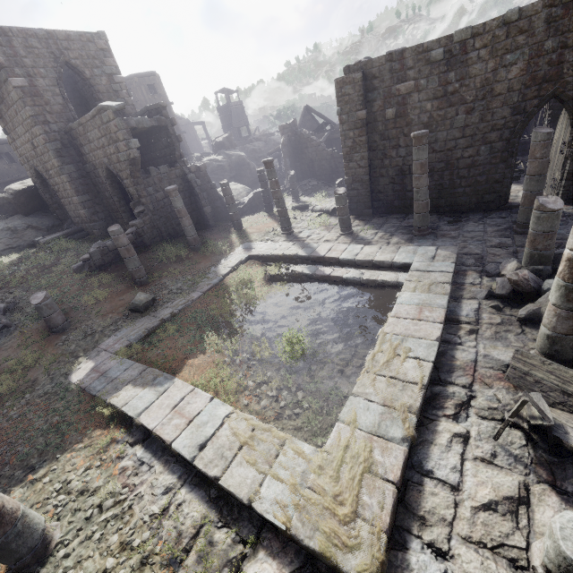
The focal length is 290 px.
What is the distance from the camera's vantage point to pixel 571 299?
4.64 metres

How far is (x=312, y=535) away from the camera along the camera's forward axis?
3.95 m

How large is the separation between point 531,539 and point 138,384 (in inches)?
312

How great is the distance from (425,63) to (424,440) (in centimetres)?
1373

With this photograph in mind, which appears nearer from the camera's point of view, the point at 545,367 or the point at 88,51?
the point at 545,367

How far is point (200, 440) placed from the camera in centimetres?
555

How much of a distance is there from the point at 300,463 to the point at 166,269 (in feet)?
37.1

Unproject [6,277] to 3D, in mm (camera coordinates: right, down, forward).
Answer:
(-13000, -395, 13312)

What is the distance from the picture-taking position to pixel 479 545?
12.3 ft

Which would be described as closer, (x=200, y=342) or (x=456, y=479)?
(x=456, y=479)

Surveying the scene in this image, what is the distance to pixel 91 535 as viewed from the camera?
478 cm

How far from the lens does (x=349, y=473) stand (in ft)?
14.7

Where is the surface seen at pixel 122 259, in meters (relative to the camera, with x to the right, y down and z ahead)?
(-8.21, -1.36, 14.31)

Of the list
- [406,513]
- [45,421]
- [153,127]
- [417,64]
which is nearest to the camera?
[406,513]

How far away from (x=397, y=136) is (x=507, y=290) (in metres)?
9.23

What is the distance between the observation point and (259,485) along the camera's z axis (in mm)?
4652

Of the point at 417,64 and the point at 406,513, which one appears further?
the point at 417,64

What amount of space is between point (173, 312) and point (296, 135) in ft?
70.1

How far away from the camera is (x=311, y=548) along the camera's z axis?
3.85m

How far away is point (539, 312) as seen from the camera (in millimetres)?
6520

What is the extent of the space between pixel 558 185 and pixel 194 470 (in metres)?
15.9

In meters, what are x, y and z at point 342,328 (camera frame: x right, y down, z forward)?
(1.65, 1.23, 8.46)

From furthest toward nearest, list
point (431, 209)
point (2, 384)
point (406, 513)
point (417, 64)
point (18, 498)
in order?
point (431, 209), point (417, 64), point (2, 384), point (18, 498), point (406, 513)
